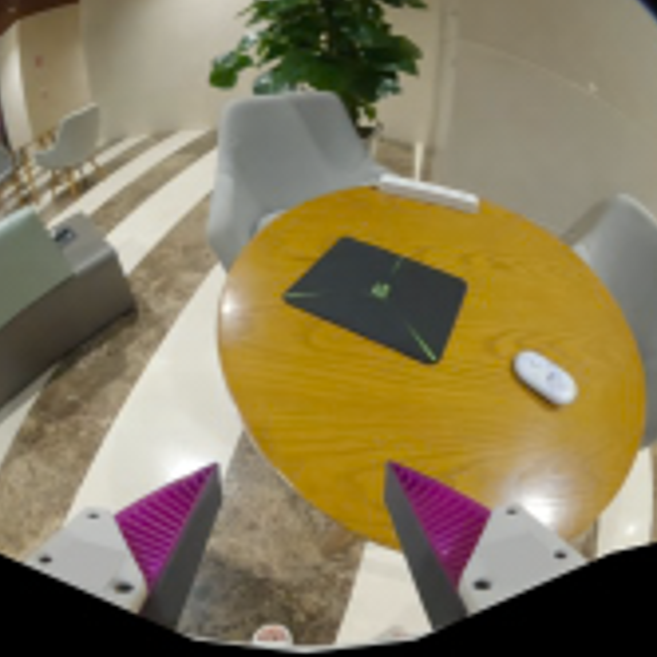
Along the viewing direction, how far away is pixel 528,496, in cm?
Seen from the camera, pixel 528,496 lies at a depth of 32.1 centimetres.
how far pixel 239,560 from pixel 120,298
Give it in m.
Going straight from pixel 239,560 to pixel 120,298 covers 1.249 metres.
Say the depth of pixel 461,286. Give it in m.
Pixel 461,286 is at a depth of 0.552 metres.
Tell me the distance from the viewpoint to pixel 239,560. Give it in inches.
The z-distance from the camera to pixel 239,560 is 35.0 inches.
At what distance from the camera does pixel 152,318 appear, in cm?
Seen from the camera, pixel 152,318 lies at a depth of 154.1 centimetres.
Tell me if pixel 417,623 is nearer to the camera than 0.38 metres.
Nope
